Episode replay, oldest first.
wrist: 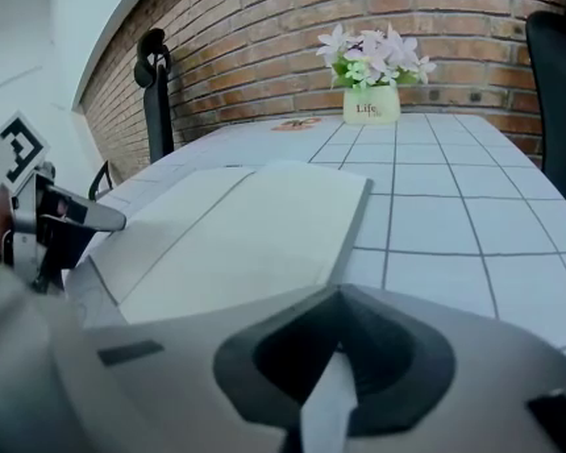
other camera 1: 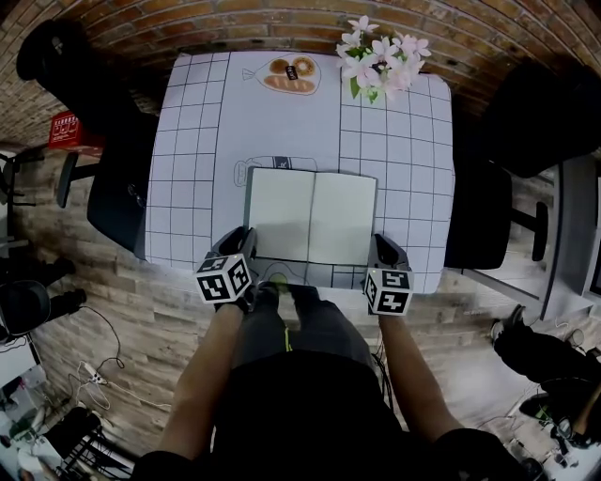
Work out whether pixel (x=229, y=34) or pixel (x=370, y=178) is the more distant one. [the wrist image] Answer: pixel (x=229, y=34)
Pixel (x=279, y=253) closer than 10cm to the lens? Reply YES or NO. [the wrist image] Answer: NO
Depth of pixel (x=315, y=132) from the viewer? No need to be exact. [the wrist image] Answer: 37cm
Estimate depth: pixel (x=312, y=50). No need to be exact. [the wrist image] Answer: 40cm
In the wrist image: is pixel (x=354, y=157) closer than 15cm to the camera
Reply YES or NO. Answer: NO
